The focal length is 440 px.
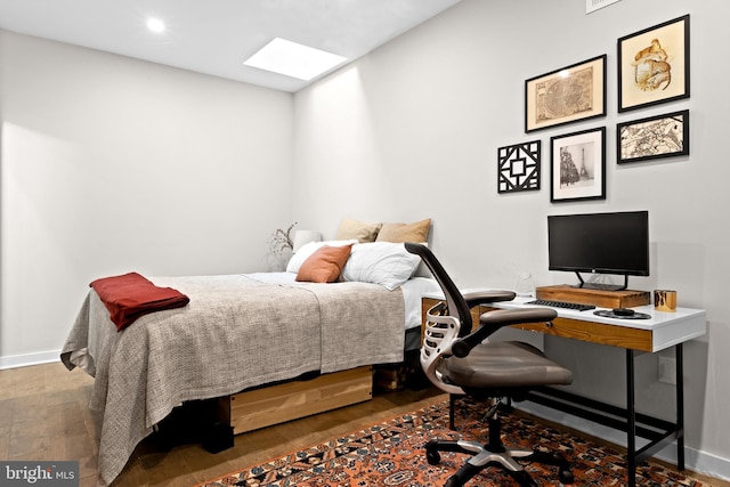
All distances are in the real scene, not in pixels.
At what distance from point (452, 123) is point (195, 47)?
2496 mm

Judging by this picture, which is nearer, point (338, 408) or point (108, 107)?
point (338, 408)

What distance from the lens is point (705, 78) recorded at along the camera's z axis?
202cm

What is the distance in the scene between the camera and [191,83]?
15.1 ft

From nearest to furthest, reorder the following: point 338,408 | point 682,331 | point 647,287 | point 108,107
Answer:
point 682,331 → point 647,287 → point 338,408 → point 108,107

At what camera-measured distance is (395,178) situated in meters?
3.81

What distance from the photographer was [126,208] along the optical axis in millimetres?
4234

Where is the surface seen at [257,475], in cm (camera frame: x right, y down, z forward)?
(-49, 105, 197)

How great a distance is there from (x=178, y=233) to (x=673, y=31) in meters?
4.30

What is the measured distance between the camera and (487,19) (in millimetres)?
3025

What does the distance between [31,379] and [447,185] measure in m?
3.54

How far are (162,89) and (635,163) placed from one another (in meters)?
4.26

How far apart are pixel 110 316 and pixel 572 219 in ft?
8.20

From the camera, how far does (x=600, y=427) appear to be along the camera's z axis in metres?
2.38

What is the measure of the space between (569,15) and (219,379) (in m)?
2.82

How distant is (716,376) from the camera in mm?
2004

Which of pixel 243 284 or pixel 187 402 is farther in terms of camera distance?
pixel 243 284

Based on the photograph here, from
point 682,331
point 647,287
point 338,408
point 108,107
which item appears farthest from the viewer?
point 108,107

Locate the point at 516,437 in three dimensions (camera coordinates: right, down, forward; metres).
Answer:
(0.82, 1.05, 2.36)

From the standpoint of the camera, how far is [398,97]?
377cm

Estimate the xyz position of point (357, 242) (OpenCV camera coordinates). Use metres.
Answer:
(-0.06, -0.01, 3.67)

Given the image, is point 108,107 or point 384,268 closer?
point 384,268

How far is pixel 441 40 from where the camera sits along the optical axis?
11.0ft
